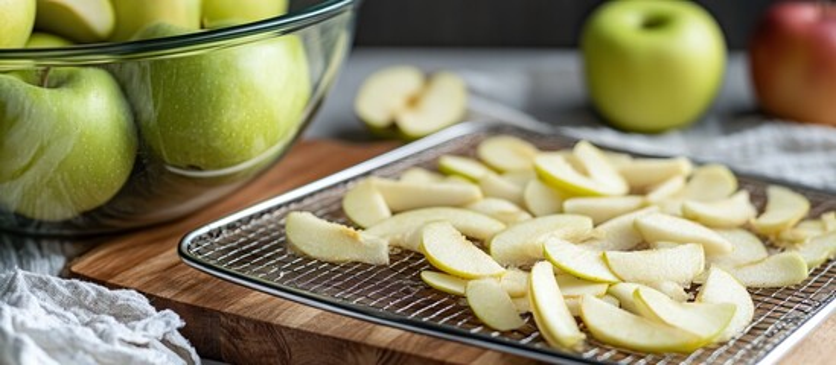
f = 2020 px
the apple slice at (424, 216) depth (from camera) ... 0.923 m
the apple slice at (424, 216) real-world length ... 0.061 m
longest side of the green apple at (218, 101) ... 0.079 m
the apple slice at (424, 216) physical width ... 0.019 m
